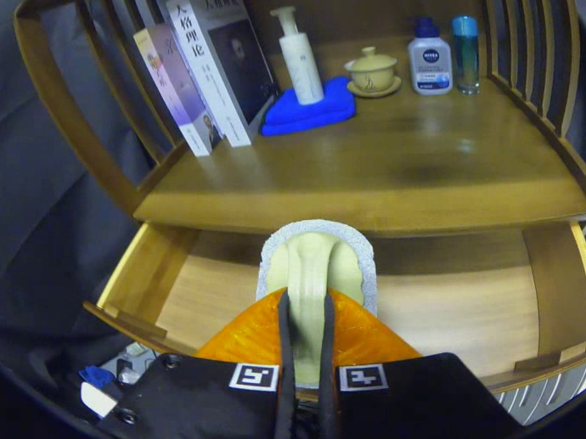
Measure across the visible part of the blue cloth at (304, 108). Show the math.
True size ~ 13.5 cm
Edges: (265, 118), (353, 96)
Size in pixels = sqrt((353 - 265)**2 + (118 - 96)**2) = 91 px
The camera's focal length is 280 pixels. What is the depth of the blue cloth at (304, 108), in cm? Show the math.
Distance = focal length * true size / size in pixels = 280 * 13.5 / 91 = 41.5 cm
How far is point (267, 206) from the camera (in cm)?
28.5
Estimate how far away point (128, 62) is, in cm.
30.6
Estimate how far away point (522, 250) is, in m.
0.267
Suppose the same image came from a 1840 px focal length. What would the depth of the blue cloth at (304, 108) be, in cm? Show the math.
Distance = focal length * true size / size in pixels = 1840 * 13.5 / 91 = 273.0 cm
